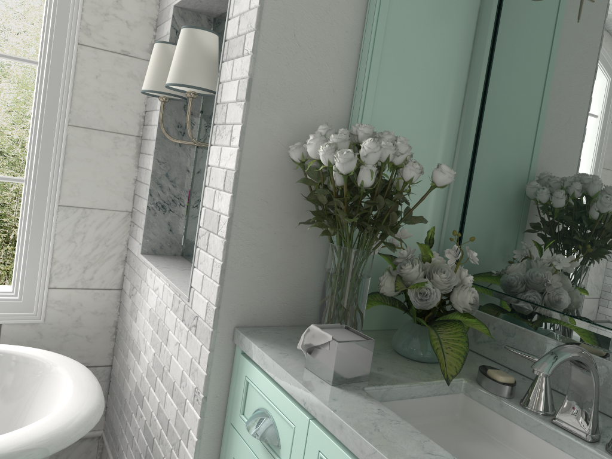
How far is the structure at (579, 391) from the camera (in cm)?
115.3
